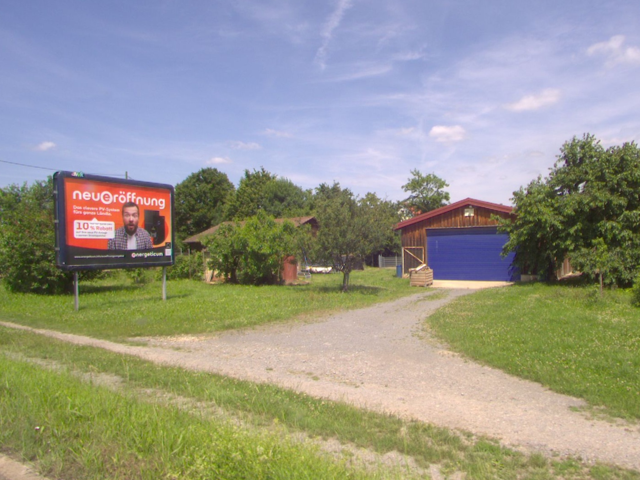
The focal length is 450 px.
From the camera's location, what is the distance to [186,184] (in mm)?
62307

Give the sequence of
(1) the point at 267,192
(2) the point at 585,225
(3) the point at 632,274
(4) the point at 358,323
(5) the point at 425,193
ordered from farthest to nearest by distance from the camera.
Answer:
(5) the point at 425,193, (1) the point at 267,192, (2) the point at 585,225, (3) the point at 632,274, (4) the point at 358,323

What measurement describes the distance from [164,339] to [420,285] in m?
17.6

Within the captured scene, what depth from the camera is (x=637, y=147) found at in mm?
20648

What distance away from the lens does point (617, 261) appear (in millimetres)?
17266

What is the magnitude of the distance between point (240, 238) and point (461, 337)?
14.3m

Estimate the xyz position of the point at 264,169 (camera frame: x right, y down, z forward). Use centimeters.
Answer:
(-678, -849, 5748)

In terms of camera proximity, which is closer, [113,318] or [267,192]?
[113,318]

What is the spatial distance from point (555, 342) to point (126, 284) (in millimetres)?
21522

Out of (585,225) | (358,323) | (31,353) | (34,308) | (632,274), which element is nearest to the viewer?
(31,353)

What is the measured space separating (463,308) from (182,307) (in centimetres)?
886

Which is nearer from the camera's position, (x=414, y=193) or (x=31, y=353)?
(x=31, y=353)

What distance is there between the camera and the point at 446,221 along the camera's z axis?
27939 mm

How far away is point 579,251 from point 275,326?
14379 millimetres

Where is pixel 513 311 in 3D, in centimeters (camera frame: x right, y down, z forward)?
(551, 195, 1220)

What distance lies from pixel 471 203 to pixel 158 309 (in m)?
19.5

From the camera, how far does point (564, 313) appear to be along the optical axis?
11189mm

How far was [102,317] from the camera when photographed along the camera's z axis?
505 inches

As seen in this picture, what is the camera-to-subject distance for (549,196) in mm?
21025

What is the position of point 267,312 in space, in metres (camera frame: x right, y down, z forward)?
(-1.56, 2.13, 13.87)

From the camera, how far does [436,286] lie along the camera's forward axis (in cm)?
2505

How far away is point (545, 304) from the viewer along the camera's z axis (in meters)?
13.1

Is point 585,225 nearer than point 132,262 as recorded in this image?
No
